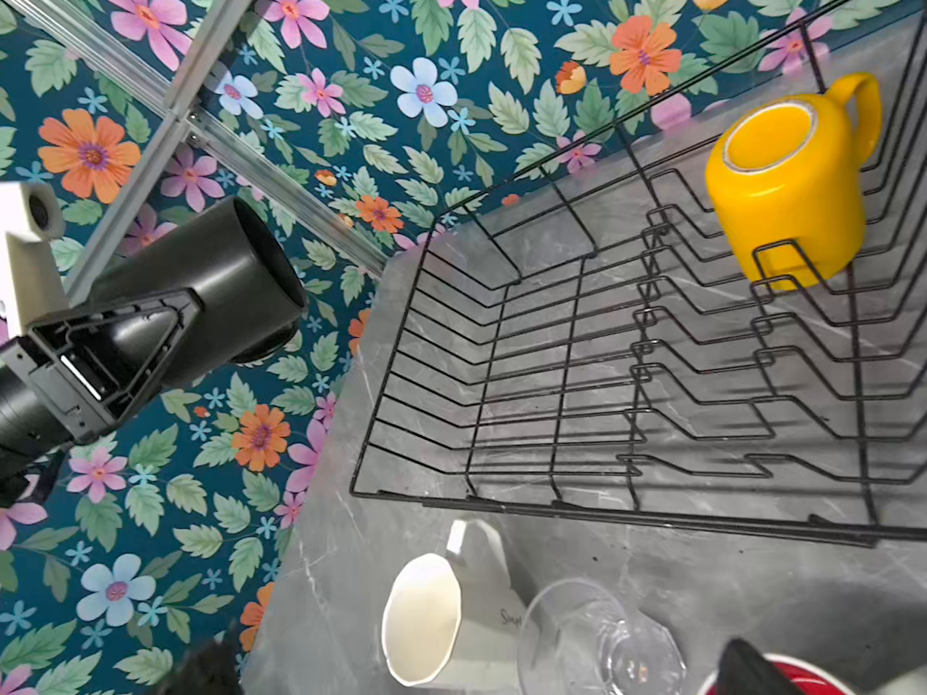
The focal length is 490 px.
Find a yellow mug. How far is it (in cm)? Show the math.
Location: (784, 182)
Edge pixels: (780, 100), (838, 272)
Apparent span = sqrt((838 - 780)^2 + (272 - 100)^2) = 182 px
Real span: about 11.3 cm
Depth = focal length * real span / apparent span = 490 * 11.3 / 182 = 30.4 cm
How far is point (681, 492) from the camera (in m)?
0.379
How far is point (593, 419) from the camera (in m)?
0.461
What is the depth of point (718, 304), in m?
0.421
